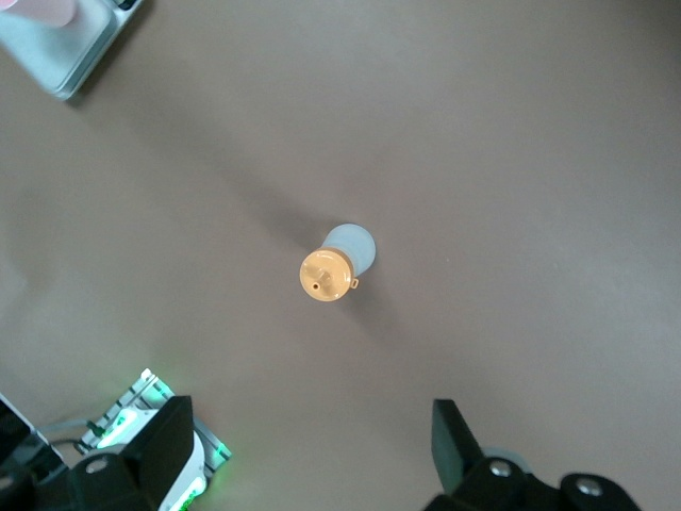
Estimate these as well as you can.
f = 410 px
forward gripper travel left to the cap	0.25 m.
